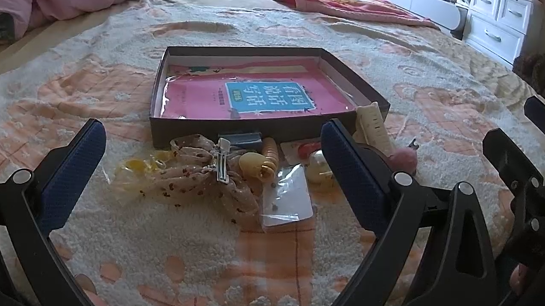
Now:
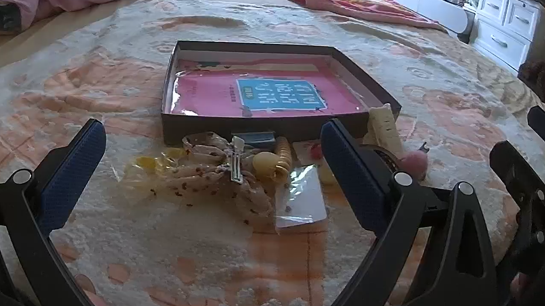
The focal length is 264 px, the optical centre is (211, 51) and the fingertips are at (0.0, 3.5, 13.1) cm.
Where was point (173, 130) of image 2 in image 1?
[162, 134]
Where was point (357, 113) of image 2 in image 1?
[345, 112]
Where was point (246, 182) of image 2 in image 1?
[232, 181]
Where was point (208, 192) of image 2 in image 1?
[195, 192]
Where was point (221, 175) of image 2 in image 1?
[207, 176]
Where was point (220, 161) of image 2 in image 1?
[206, 162]
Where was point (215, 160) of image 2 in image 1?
[202, 161]
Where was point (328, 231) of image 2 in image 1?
[316, 229]
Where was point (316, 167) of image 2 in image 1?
[303, 166]
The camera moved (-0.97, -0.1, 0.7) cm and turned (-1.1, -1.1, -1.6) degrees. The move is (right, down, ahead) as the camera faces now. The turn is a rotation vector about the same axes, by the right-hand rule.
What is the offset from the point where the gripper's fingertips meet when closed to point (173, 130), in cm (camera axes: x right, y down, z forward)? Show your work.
Same point in image 1: (162, 134)
Lens distortion: small
Without the rotation = (162, 134) rotated by (1.1, 1.1, 1.6) degrees = (165, 127)
Disparity in x = 165 - 173 = -8 px, too small to triangulate
Depth: about 25.7 cm
Right of the camera: about -3.8 cm
Down from the camera: about 8.1 cm
Offset = (right, down, depth) - fingertips = (-3.8, 8.1, 25.7) - (0.0, 3.5, 13.1) = (-3.8, 4.6, 12.6) cm
If I closed now, would that point be between the fingertips? no
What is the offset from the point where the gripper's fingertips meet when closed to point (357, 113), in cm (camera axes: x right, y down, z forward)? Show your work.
Same point in image 1: (345, 112)
Lens distortion: too large to triangulate
Depth: about 26.3 cm
Right of the camera: about 16.8 cm
Down from the camera: about 7.2 cm
Offset = (right, down, depth) - fingertips = (16.8, 7.2, 26.3) - (0.0, 3.5, 13.1) = (16.8, 3.7, 13.2) cm
If I closed now, would that point be between the fingertips? no
